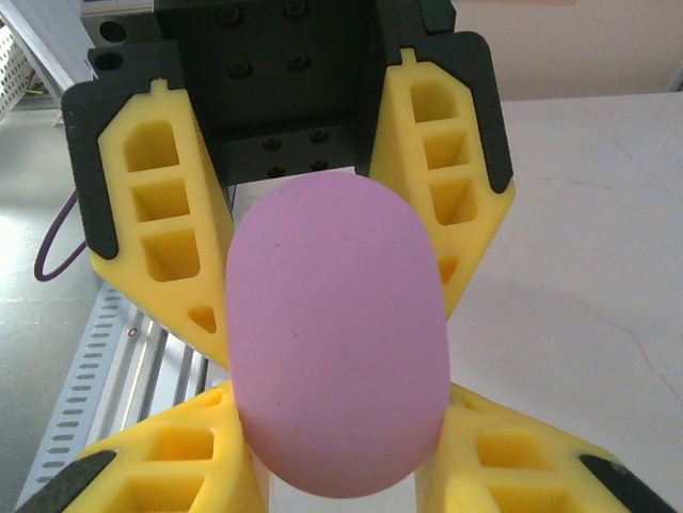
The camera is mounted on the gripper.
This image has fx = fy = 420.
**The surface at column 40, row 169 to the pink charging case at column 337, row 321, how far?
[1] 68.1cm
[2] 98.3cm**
1

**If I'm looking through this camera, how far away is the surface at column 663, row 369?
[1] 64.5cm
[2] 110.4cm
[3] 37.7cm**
3

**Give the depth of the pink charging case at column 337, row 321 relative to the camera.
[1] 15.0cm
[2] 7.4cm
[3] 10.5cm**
2

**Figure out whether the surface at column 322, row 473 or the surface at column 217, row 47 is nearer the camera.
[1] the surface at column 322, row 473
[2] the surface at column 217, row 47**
1

